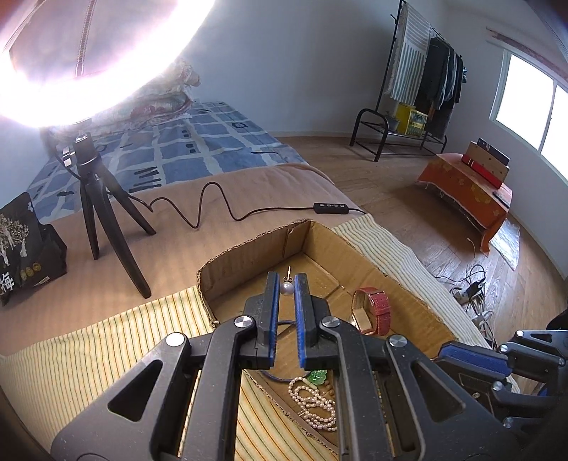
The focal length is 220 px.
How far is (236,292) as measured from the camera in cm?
24.5

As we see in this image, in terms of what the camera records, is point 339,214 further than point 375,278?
Yes

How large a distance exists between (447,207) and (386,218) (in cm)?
70.5

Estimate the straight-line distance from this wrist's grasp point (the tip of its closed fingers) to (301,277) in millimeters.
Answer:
19

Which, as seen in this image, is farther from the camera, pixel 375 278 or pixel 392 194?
pixel 392 194

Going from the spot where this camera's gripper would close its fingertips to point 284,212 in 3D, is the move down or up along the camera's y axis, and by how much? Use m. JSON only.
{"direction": "up", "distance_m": 0.054}

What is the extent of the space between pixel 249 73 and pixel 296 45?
431 millimetres

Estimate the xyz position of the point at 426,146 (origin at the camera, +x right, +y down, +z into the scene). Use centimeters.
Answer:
(198.9, -108.7, 247.8)

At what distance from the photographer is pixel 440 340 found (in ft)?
0.580

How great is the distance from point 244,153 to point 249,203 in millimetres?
262

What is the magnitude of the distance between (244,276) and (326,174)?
1.133 metres

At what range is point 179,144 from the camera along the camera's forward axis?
616 millimetres

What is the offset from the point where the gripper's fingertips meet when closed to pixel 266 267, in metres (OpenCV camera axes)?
(-0.024, 0.020, 0.142)

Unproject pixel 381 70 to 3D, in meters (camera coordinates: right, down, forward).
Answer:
(0.956, -1.526, 1.625)

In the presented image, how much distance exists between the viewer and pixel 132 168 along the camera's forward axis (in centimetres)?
47.5

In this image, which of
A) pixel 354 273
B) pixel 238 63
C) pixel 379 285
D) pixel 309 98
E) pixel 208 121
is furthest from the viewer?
pixel 309 98

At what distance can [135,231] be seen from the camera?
30.4 centimetres

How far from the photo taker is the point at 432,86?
1.373m

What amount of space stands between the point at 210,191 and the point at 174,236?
5.17 inches

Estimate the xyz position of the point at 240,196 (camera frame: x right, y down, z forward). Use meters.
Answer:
(-0.084, -0.051, 0.408)

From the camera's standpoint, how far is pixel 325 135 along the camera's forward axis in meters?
1.904

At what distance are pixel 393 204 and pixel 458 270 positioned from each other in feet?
1.738

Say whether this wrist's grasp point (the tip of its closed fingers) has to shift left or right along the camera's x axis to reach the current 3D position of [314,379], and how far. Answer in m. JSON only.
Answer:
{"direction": "right", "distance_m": 0.030}

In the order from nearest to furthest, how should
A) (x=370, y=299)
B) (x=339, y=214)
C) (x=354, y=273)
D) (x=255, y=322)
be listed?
(x=255, y=322), (x=370, y=299), (x=354, y=273), (x=339, y=214)

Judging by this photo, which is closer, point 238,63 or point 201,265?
point 201,265

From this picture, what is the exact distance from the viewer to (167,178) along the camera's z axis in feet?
1.473

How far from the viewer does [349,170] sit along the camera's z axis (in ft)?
4.553
